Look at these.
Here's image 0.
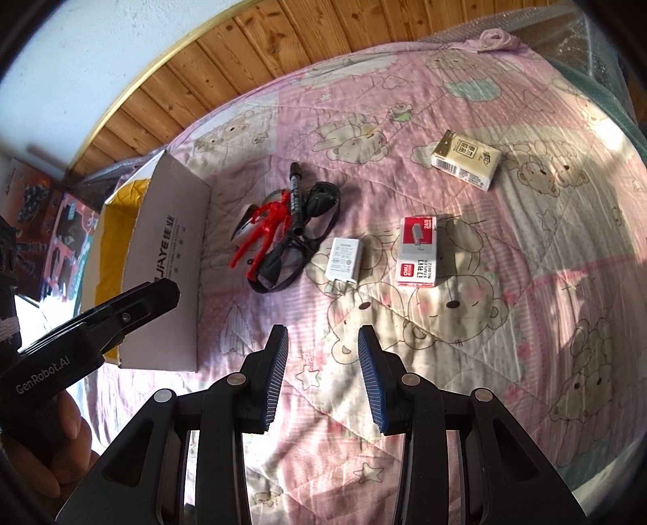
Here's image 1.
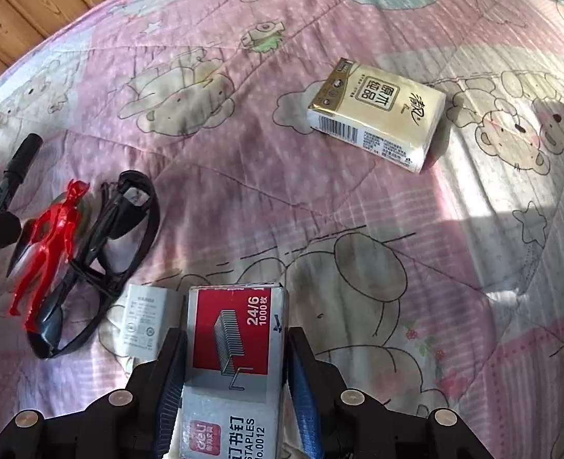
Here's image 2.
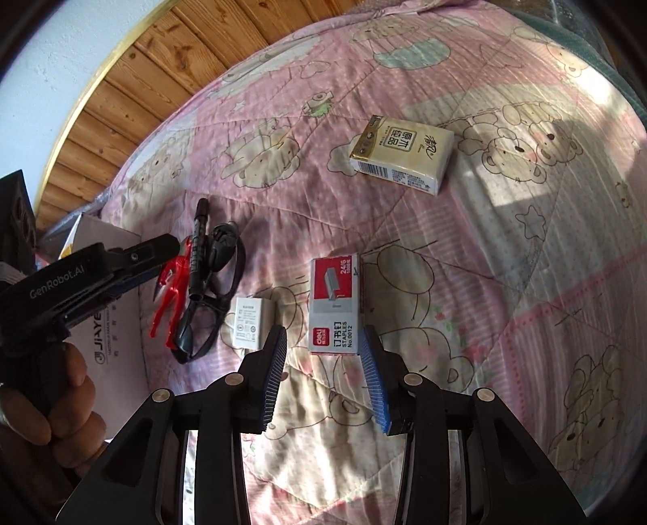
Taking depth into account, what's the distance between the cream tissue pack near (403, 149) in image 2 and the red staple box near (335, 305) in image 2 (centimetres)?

12.8

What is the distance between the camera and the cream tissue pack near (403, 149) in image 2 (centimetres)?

16.9

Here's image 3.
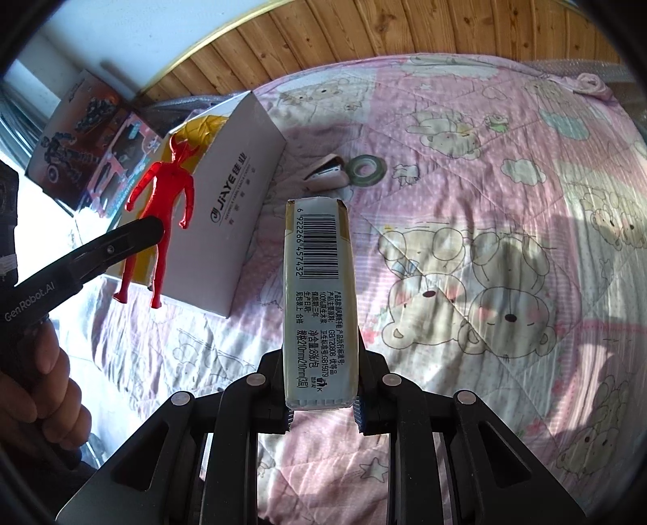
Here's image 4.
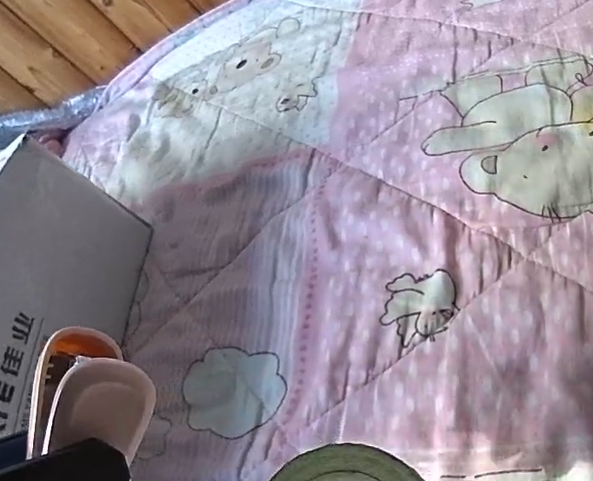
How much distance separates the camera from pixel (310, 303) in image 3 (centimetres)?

7.8

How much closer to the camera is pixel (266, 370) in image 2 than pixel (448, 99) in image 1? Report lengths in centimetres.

10.9

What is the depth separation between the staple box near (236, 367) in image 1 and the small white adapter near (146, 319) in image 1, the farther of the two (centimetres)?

6.0

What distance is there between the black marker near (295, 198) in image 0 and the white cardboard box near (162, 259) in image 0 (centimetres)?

18.8

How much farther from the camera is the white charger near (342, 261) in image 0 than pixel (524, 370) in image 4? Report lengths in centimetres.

7.4

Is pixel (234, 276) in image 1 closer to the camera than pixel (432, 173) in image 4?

yes

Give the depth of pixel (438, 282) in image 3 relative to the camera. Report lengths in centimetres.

21.9

